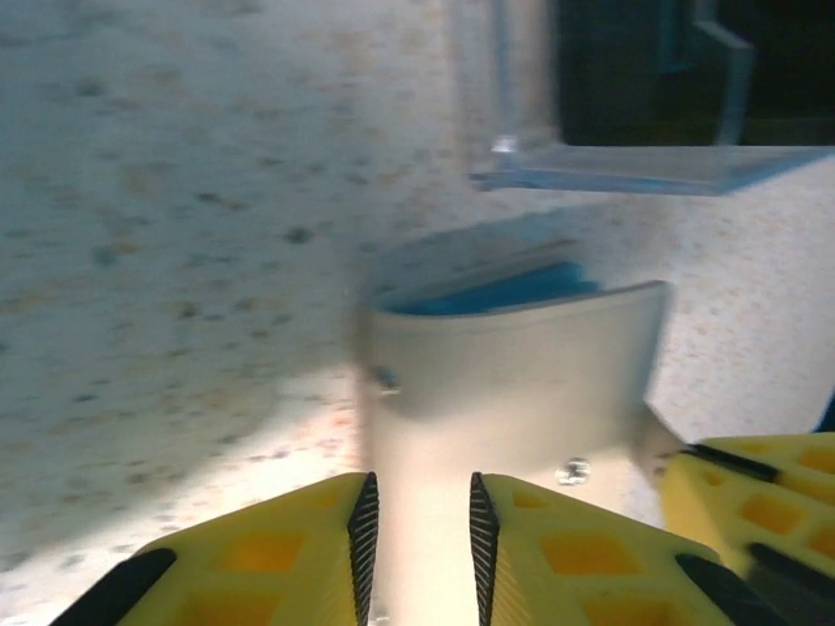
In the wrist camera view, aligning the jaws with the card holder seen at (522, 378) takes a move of 22mm to the right and 8mm up.
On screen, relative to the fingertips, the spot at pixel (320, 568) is lower.
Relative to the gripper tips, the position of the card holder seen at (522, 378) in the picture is higher.
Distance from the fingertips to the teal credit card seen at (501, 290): 56mm.
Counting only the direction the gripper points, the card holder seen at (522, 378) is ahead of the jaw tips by 28mm.
